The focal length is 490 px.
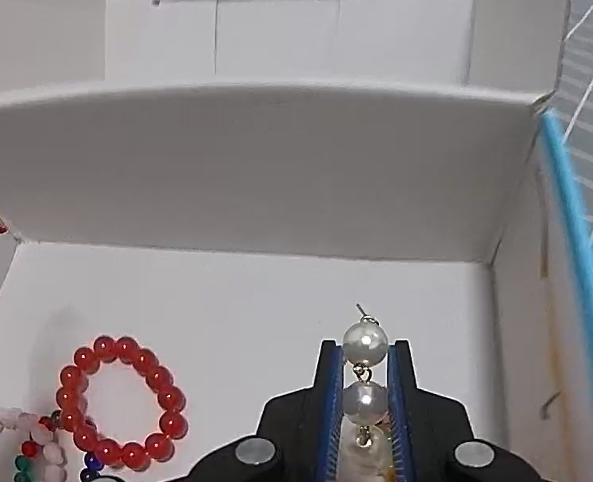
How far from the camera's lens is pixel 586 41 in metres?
0.45

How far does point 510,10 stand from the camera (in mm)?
255

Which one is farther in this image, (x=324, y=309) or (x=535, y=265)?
(x=324, y=309)

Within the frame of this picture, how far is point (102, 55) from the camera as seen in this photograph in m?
0.43

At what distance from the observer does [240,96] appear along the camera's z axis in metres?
0.21

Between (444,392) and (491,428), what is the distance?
0.102 ft

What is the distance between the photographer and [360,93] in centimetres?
19.8

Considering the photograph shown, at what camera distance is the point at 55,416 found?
0.24 m

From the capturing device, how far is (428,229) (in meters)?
0.26

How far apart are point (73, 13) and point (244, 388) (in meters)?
0.35

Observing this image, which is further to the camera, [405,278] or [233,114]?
[405,278]

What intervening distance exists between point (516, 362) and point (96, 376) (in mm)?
227

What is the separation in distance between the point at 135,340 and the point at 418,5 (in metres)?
0.35

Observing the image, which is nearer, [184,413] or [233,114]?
[233,114]

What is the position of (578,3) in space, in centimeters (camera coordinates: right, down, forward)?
(35.9, -31.7, 51.5)

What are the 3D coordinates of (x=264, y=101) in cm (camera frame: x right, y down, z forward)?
(-1.5, -6.1, 20.9)

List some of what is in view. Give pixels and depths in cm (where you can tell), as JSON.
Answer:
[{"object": "pearl drop earring", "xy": [364, 344], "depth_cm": 12.0}, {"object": "red bead bracelet", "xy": [120, 401]}]

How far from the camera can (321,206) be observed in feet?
0.84
